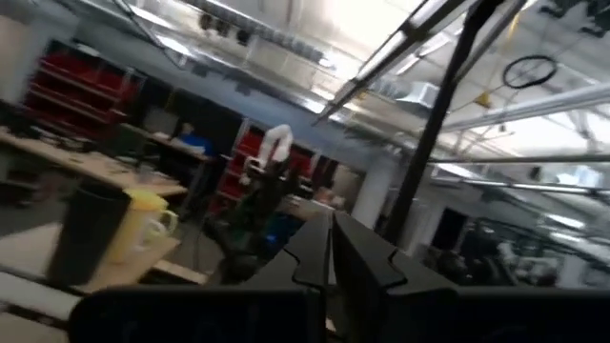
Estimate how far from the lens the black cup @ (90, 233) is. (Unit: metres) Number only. 0.41
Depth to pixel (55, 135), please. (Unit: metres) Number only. 2.23
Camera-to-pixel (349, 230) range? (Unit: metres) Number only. 0.09
